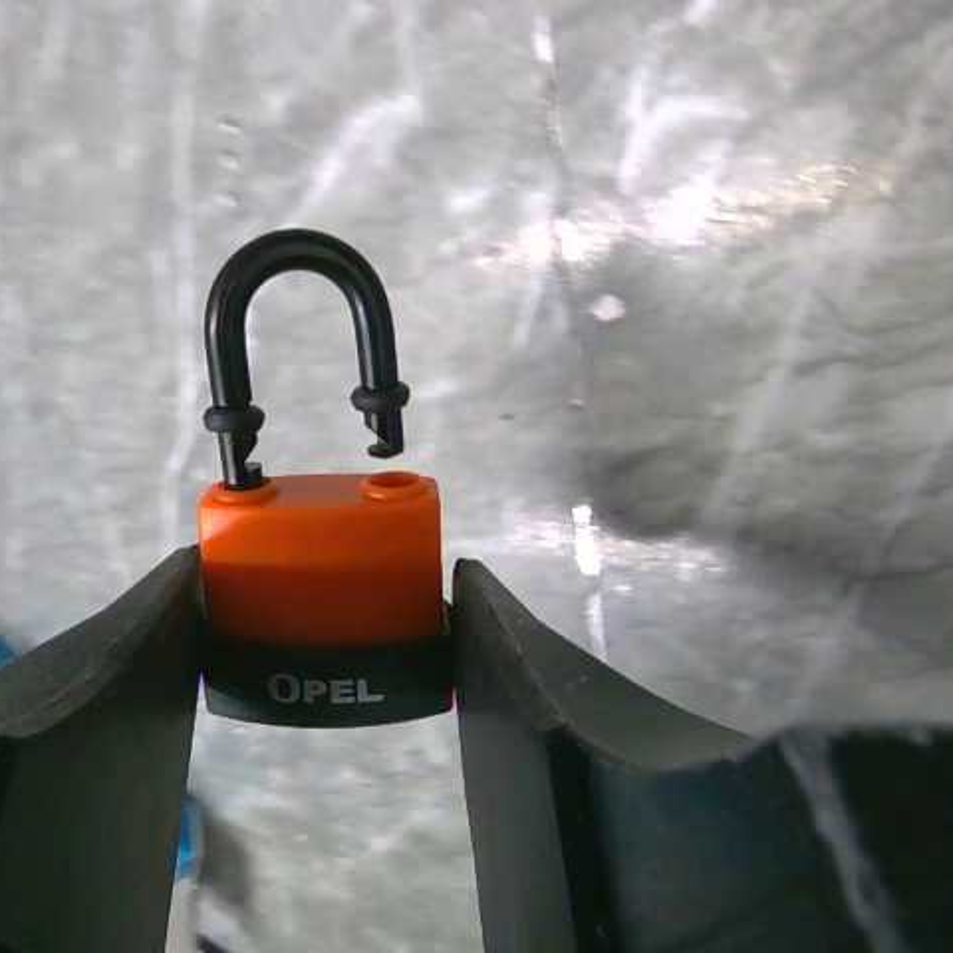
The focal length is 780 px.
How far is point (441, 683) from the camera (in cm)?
13.4
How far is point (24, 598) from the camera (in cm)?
40.1
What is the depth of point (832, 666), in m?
0.150
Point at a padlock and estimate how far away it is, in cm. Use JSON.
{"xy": [328, 636], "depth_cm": 13.2}
